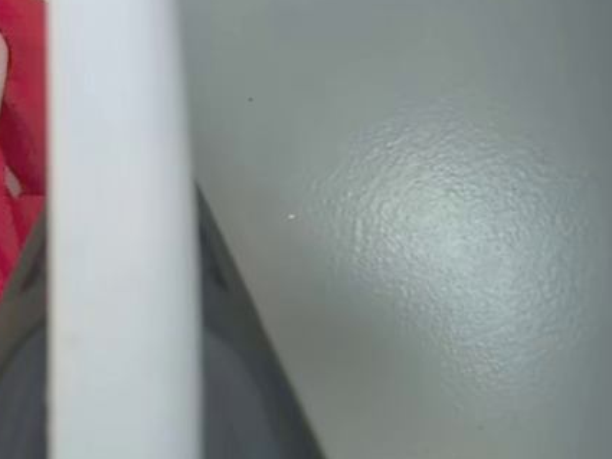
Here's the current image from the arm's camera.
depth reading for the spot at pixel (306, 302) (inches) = 8.3
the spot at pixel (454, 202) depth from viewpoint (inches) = 8.4
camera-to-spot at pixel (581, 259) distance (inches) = 8.4
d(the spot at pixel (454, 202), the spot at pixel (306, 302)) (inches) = 1.9
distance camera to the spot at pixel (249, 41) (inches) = 8.1
